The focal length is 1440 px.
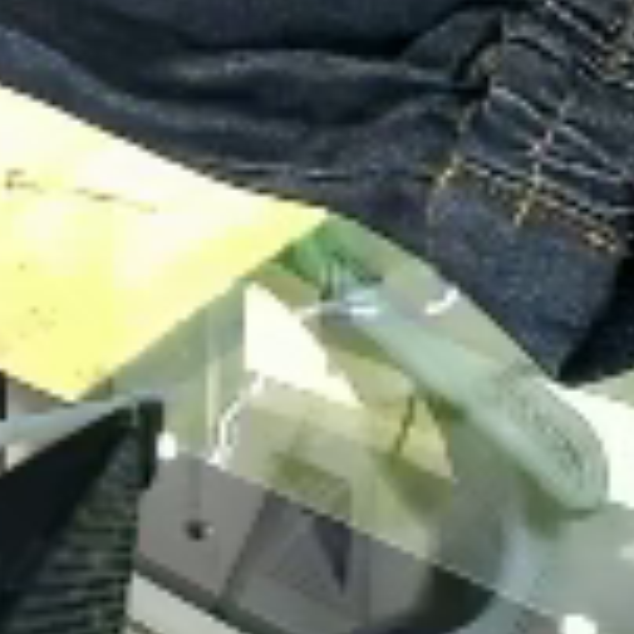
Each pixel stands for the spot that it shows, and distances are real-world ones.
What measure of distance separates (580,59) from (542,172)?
0.021m

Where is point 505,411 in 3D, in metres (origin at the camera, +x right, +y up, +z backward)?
(0.045, -0.022, -0.341)

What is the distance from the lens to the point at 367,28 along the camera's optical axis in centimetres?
28.8

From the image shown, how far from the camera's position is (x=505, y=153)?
25.8 cm

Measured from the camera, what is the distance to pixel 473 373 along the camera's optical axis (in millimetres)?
346

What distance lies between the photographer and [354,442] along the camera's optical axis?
37.8 cm

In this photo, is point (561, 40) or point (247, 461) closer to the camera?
point (561, 40)

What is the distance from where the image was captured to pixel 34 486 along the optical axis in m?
0.143

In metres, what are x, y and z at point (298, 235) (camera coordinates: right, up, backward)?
(-0.005, 0.022, -0.382)

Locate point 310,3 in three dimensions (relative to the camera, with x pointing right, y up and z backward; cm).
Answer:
(-0.1, 6.5, -29.6)

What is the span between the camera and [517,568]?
0.345 metres

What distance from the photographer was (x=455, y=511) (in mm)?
356

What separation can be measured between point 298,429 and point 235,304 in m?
0.041

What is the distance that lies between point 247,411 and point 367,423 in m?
0.046

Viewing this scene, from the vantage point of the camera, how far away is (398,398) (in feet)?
1.199

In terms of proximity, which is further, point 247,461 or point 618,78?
point 247,461

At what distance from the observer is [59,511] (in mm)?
137

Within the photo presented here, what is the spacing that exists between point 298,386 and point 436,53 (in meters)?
0.138

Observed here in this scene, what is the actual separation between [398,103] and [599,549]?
4.55 inches

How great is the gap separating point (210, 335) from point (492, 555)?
11.1 cm
